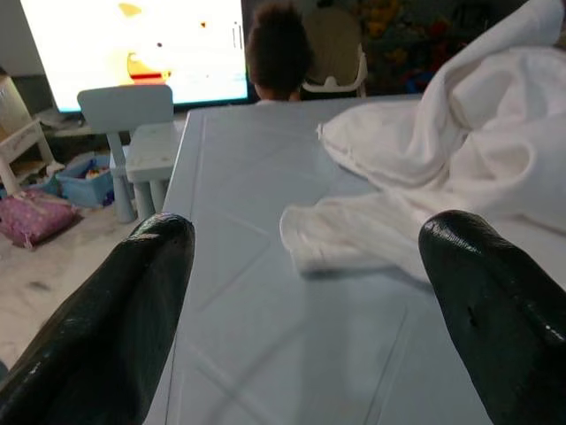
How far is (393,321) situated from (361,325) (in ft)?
0.062

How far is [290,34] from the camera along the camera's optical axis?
93.4 cm

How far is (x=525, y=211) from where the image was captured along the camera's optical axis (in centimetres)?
20.4

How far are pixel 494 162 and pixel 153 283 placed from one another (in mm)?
230

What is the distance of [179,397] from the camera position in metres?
0.173

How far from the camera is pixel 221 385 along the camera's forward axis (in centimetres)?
17.8

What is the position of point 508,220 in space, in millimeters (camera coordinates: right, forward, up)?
(134, 219, -6)

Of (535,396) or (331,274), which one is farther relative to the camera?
(331,274)

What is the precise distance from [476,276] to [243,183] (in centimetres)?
32.4

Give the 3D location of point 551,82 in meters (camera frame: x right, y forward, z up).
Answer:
(0.176, 0.241, 0.085)

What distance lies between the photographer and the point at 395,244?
0.246 metres

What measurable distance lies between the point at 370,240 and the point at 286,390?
117 millimetres

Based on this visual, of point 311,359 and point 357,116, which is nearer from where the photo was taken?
point 311,359

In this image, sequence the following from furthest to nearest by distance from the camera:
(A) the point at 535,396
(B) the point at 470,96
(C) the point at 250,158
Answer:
(C) the point at 250,158 → (B) the point at 470,96 → (A) the point at 535,396

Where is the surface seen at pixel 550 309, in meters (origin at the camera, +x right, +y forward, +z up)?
(0.044, 0.061, -0.017)

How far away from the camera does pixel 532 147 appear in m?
0.193

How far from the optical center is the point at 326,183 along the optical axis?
38.2 centimetres

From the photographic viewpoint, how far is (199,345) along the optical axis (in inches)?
7.86

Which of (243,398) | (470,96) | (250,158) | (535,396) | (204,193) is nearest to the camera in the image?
(535,396)

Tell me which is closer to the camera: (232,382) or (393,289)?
(232,382)

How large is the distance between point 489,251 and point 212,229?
251 millimetres

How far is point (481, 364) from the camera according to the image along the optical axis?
0.248 feet
